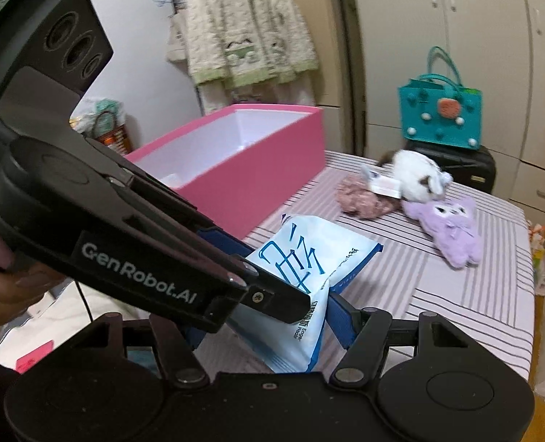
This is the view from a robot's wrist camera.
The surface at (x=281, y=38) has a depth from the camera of 0.979 metres.
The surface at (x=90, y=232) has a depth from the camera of 0.052 metres.
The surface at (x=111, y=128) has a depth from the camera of 1.106 metres.
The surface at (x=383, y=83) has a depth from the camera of 0.921 metres.
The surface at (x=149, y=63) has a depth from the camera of 1.204 metres.
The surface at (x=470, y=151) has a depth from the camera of 0.732 metres.
